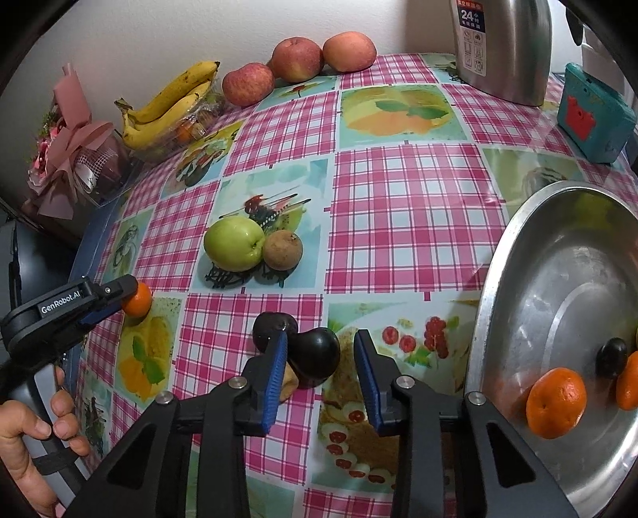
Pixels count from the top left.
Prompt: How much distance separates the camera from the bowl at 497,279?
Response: 88 mm

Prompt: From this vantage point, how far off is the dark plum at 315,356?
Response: 119 mm

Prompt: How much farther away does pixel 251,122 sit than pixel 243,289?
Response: 91 mm

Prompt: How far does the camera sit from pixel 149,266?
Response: 229 mm

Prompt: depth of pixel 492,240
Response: 125 mm

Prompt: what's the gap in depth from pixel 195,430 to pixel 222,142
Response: 203 mm

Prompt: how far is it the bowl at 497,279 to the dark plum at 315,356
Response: 96 mm

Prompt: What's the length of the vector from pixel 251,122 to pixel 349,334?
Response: 283 mm

